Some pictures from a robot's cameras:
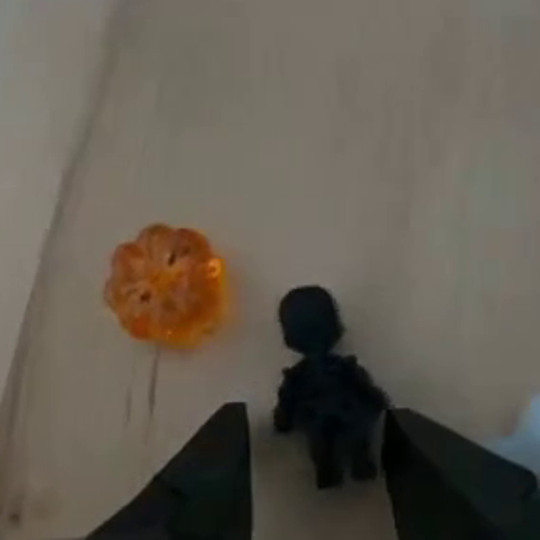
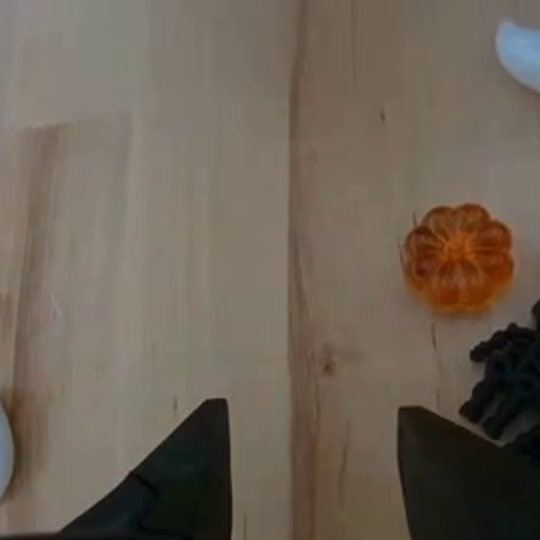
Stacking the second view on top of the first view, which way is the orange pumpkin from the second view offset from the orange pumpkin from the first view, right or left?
Right.

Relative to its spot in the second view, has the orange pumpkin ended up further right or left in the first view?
Left.

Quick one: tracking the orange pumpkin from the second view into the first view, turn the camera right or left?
Left.

